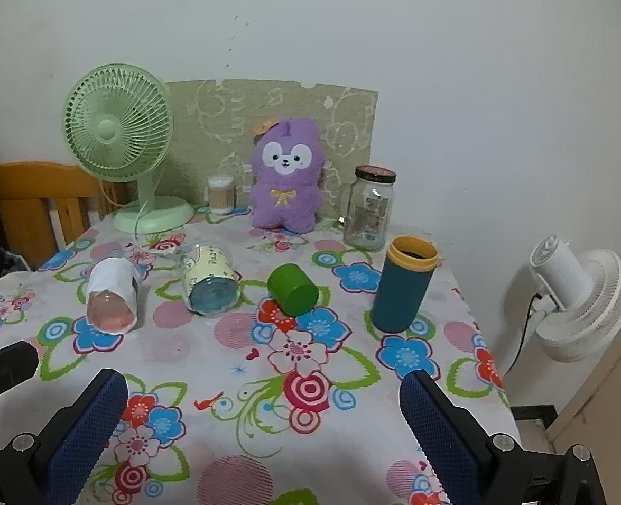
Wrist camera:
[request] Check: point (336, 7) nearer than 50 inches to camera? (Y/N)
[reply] Y
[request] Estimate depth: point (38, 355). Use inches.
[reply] around 10 inches
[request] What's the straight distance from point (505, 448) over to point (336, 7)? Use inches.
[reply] around 27 inches
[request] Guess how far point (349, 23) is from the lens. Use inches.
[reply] around 21 inches
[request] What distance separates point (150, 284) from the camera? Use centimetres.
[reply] around 42 centimetres
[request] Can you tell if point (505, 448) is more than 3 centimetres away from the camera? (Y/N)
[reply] Y
